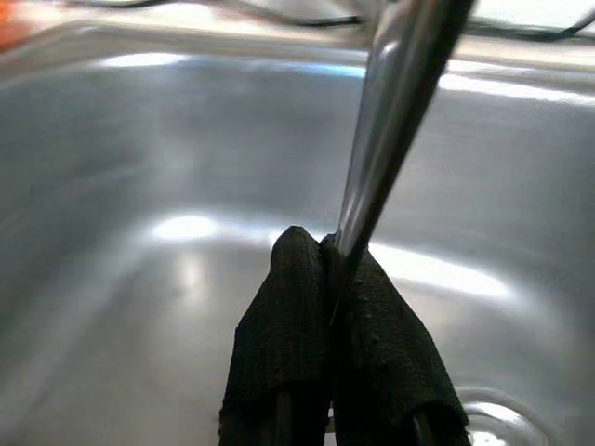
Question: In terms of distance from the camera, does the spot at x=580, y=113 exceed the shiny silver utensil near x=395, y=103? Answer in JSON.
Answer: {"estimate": true}

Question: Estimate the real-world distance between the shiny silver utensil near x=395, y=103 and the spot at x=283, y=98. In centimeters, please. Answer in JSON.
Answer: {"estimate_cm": 22.3}

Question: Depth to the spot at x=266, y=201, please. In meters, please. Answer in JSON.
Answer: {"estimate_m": 0.334}

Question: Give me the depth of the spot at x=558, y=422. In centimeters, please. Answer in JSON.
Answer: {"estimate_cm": 26.8}

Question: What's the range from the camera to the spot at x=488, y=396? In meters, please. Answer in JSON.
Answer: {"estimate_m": 0.284}

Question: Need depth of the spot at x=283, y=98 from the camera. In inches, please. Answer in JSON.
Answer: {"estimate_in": 10.9}

